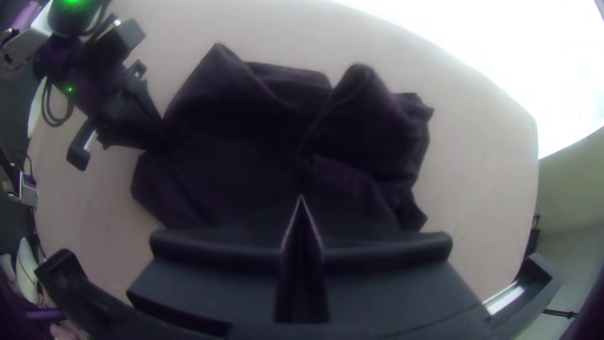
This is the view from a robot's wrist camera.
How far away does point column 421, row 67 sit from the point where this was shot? 23.5 centimeters.
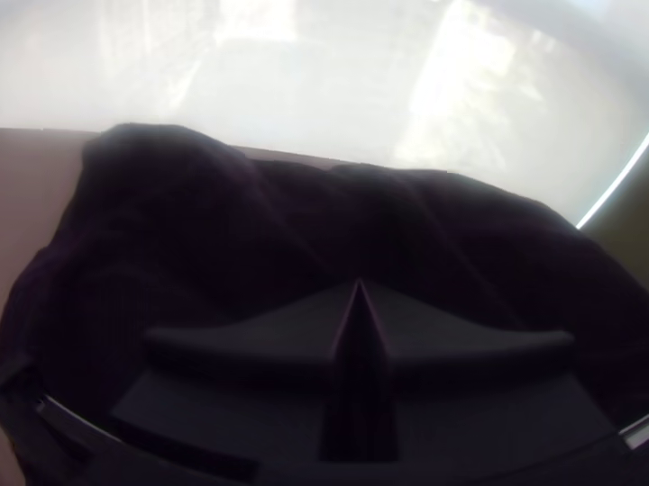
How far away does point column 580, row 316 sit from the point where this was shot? 10.6 centimeters.
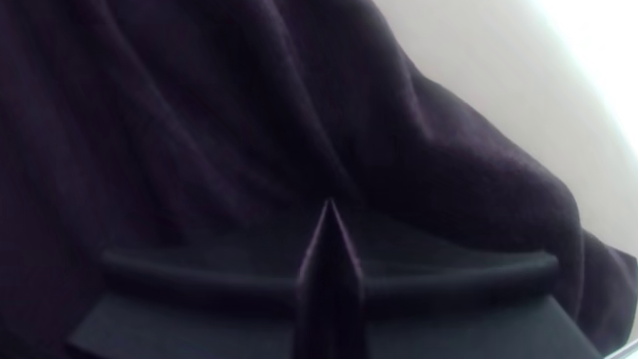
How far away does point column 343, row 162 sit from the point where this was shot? 11.7 centimeters.
